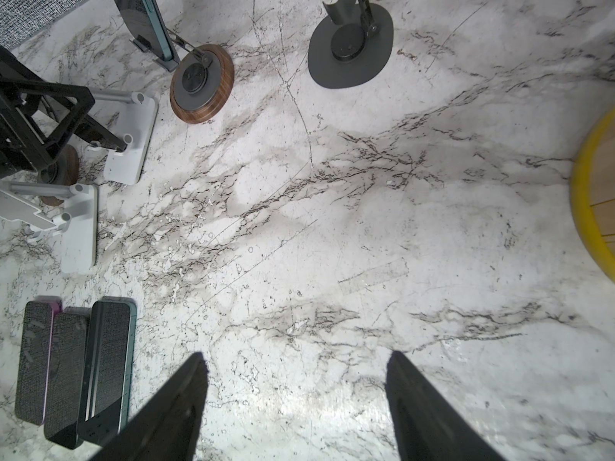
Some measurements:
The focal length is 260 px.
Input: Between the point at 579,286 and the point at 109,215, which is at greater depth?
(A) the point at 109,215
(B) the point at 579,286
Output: A
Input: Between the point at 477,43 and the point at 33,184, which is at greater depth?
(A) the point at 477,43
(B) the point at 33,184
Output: B
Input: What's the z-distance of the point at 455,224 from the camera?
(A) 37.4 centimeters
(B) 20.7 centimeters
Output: B
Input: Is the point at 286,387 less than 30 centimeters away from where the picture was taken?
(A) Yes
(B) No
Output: A
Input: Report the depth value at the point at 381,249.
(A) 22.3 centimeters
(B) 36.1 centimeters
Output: A
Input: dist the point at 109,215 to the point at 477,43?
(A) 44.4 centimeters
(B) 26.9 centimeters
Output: A
